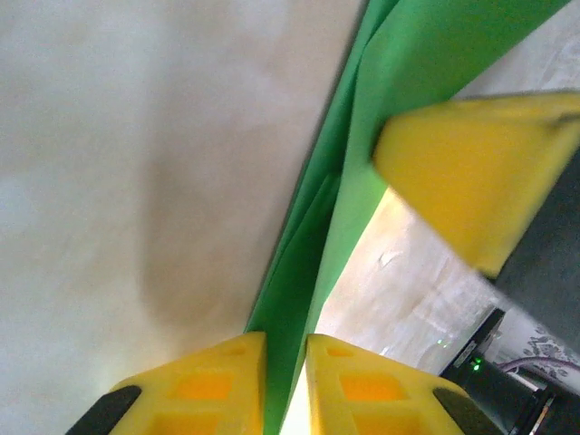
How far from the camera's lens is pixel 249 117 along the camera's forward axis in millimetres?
65

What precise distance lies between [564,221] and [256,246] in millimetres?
62

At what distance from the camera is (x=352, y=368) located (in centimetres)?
7.1

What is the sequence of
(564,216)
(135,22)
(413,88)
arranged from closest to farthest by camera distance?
1. (135,22)
2. (564,216)
3. (413,88)

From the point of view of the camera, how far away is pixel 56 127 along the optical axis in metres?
0.045

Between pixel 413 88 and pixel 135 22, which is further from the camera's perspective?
pixel 413 88

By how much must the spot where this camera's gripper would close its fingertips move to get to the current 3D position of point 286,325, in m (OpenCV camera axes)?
(0.000, -0.006, 0.002)

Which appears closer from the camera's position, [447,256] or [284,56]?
[284,56]

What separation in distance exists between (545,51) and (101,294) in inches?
7.87

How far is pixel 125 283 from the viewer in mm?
62

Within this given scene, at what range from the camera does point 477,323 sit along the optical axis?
37.0 cm

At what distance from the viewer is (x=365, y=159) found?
9.1 cm

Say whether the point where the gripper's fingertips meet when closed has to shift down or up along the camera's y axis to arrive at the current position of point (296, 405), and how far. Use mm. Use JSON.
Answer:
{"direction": "down", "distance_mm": 35}

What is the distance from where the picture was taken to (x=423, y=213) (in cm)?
8.3

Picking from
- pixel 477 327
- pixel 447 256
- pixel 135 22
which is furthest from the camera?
pixel 477 327

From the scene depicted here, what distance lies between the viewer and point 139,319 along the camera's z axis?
6.7 centimetres

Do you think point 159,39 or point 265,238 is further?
point 265,238

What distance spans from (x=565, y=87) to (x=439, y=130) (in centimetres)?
19.7

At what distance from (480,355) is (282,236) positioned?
15.16 inches

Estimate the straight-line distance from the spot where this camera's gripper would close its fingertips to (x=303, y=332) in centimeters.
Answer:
0.7

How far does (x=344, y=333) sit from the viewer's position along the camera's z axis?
13.7 centimetres

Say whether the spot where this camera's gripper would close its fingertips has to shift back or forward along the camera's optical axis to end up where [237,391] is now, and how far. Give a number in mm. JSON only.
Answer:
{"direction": "back", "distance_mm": 31}

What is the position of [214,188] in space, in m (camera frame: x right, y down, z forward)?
(-0.013, -0.006, 0.066)

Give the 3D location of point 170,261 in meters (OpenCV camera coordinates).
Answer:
(-0.021, 0.008, 0.066)

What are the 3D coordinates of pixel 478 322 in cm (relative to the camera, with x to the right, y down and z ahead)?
(20.2, 10.6, 36.9)

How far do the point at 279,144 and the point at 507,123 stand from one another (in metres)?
0.045

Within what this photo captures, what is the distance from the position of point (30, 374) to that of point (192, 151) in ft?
0.146
